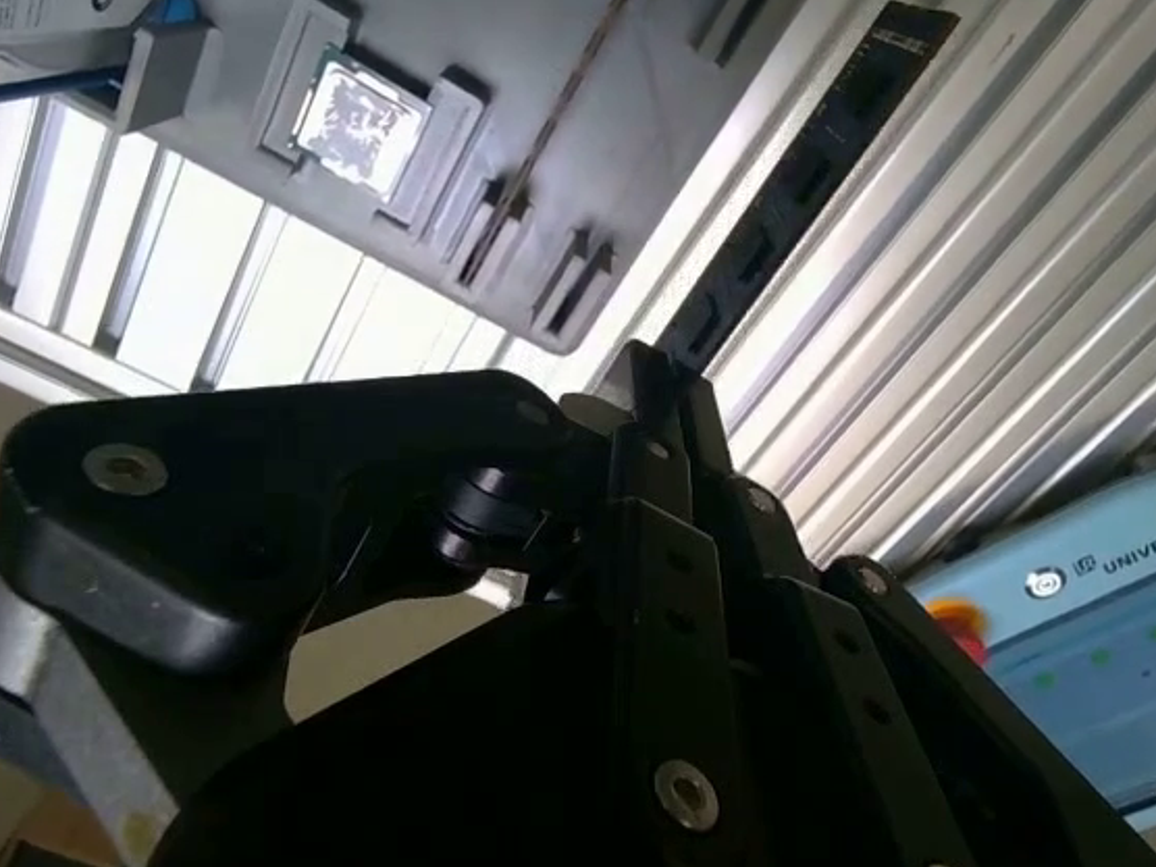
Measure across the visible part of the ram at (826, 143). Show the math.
Actual size ~ 6.9 cm
Edges: (672, 356), (925, 8)
Size in the image = sqrt((925 - 672)**2 + (356 - 8)**2) = 430 px
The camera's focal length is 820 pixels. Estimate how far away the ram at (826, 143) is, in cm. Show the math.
Depth = focal length * actual size / size in the image = 820 * 6.9 / 430 = 13.2 cm
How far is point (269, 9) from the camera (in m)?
0.261
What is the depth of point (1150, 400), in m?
0.344
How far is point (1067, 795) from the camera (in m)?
0.085
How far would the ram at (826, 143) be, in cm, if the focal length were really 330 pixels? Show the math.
Depth = focal length * actual size / size in the image = 330 * 6.9 / 430 = 5.3 cm
